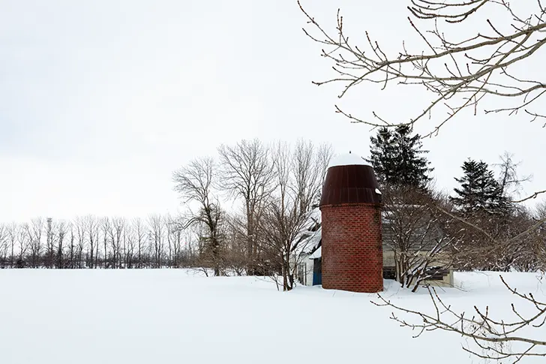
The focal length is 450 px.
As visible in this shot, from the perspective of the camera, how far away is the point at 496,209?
124 feet

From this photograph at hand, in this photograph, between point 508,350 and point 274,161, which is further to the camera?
point 274,161

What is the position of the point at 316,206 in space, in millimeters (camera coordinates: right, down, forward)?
(2405, 1380, 25188)

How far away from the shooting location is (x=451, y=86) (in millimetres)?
2564

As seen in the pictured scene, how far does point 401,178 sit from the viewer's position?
3666 cm

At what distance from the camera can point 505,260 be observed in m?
4.29

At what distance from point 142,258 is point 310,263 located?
56989 millimetres

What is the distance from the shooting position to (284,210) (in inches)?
744

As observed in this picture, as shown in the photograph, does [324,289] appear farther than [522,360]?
Yes

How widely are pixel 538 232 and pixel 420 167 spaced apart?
36.3m

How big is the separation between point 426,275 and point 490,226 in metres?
9.52

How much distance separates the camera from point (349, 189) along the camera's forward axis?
16.5 meters

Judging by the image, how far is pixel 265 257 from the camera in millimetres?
18828

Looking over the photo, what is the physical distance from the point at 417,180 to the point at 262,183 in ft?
42.4

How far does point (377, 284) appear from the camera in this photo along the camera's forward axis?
1600 centimetres

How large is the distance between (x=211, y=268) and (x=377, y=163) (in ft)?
53.9

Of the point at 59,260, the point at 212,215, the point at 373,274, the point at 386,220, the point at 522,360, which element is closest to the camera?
the point at 522,360

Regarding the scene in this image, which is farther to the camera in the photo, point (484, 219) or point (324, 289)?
point (484, 219)

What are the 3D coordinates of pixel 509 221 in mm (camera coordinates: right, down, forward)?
(15842, 2661, 30234)

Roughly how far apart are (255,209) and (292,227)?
17.7 meters

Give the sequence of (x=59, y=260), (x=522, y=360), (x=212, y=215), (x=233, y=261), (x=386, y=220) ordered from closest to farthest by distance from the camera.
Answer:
(x=522, y=360) → (x=386, y=220) → (x=233, y=261) → (x=212, y=215) → (x=59, y=260)

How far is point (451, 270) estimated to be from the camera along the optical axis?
19.3 meters

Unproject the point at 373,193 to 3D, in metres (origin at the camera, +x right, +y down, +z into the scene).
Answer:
(3.67, 0.41, 16.53)
